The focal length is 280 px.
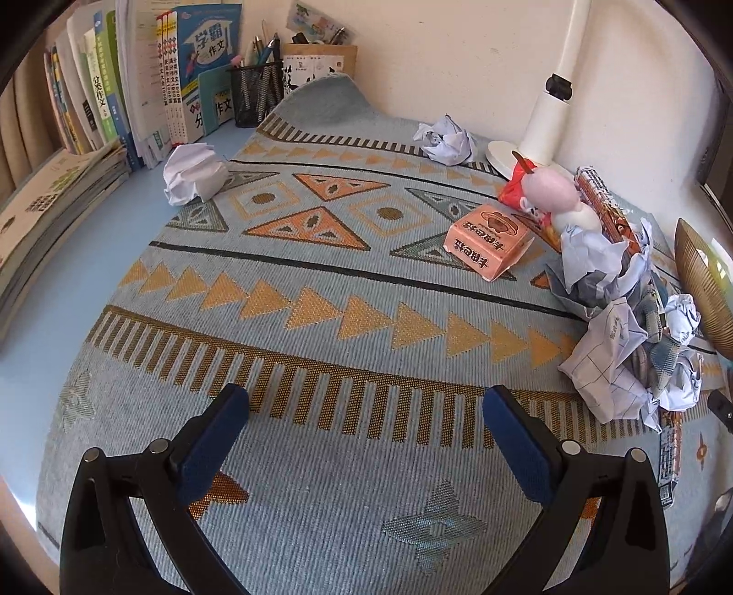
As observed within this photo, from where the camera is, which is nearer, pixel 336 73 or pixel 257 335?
pixel 257 335

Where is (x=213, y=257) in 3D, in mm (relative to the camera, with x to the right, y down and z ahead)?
(-96, -31, 160)

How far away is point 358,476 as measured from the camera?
0.319 ft

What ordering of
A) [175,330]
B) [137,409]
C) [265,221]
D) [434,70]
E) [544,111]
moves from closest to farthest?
[137,409] < [175,330] < [265,221] < [544,111] < [434,70]

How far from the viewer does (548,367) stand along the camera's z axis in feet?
0.430

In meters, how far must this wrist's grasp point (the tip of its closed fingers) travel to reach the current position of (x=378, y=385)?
0.011

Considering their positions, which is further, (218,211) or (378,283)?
(218,211)

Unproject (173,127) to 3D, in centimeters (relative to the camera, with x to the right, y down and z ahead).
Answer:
(-24.7, -23.3, 25.0)

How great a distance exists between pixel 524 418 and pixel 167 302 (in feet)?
0.600

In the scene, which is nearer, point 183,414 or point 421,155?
point 183,414

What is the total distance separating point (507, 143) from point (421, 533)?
16.63 inches

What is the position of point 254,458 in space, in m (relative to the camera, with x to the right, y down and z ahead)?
(-0.044, 0.062, 0.097)

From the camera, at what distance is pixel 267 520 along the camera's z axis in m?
0.082

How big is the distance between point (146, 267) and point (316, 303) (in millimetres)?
127

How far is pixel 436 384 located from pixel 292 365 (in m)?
0.066

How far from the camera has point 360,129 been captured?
30.5 cm

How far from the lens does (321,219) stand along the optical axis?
188 millimetres

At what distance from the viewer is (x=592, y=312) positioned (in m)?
0.127

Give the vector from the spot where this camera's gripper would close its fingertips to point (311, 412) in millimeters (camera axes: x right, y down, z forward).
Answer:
(-22, 10, -19)

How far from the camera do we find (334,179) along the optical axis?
223 millimetres

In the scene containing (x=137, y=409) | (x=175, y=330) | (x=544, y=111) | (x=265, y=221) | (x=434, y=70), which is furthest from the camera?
(x=434, y=70)

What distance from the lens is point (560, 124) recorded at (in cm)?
23.0

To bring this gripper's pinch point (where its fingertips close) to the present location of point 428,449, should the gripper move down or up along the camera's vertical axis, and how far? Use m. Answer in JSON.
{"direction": "down", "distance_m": 0.025}

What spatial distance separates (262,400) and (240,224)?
0.128 metres

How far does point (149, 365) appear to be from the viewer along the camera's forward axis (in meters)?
0.113

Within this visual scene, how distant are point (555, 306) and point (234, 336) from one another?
0.196 metres

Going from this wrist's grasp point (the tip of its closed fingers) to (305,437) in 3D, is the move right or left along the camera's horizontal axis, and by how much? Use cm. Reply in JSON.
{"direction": "left", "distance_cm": 2.4}
